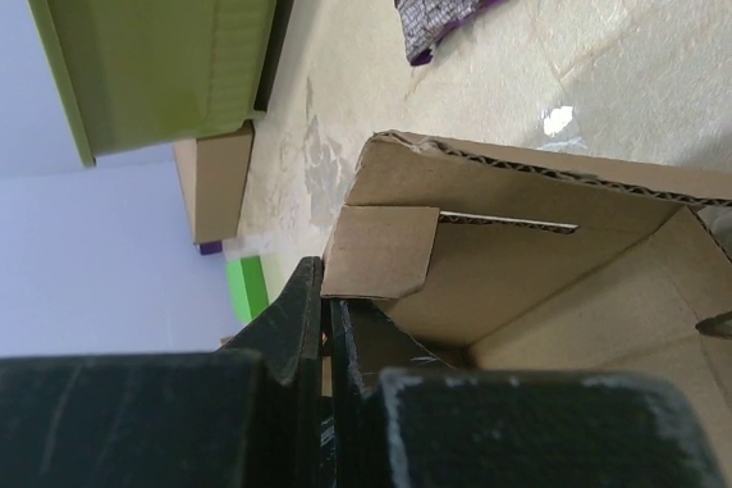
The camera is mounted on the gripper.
- the box near [568, 261] left/right of gripper: Right.
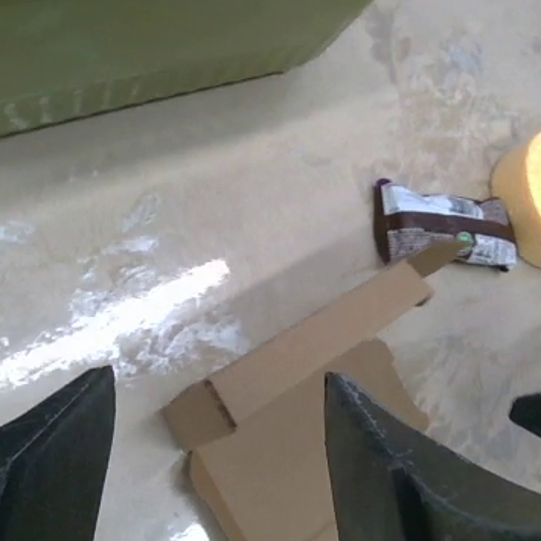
- the box near [259, 512] left/right of gripper: Right.
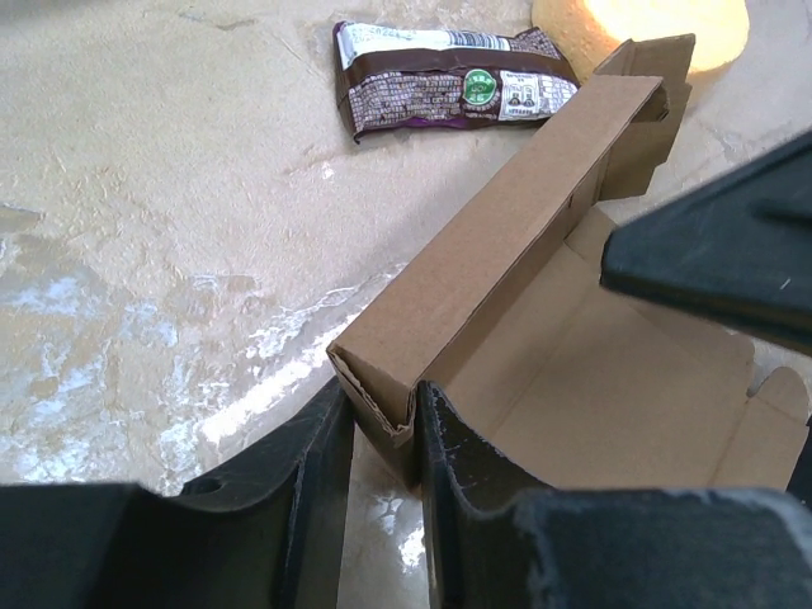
- the yellow sponge near [588, 28] left/right of gripper: Right.
